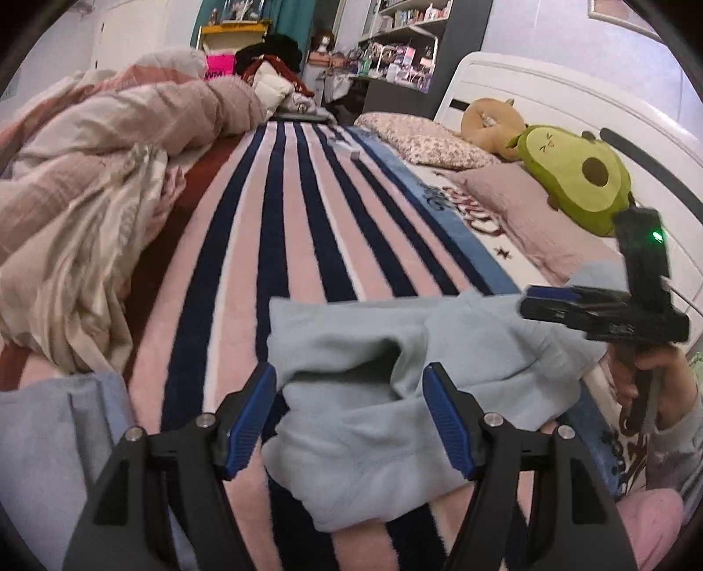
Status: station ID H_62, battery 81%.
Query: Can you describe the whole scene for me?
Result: This is a cluttered bedroom seen from just behind a two-fingered gripper, with a light blue-grey garment spread on a striped bed. A hand on the right holds a second black gripper with a green light, and bunched-up bedding lies on the left. Pillows and plush toys rest against a white headboard, and there are full shelves in the background.
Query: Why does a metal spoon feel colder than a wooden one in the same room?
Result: Metal conducts heat away from your hand faster than wood does.
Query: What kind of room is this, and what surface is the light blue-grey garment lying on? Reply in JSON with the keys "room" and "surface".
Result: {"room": "bedroom", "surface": "striped bed"}
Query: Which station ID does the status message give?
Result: H_62
Query: Quick check: how far is pixel (457, 428) from pixel (173, 372)? Answer in mm. Answer in JSON.
Result: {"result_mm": 192}
Query: Looking at this photo, is pixel (194, 438) or the striped bed at (307, 220) farther from where the picture was taken? Answer in JSON.
Result: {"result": "striped bed at (307, 220)"}
Query: How far does the camera sit from pixel (448, 184)? Answer in mm. Answer in JSON.
Result: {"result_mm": 638}
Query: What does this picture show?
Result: A pale blue-grey garment lies on a striped bed in front of a black and blue gripper, with another gripper held in a hand on the right.
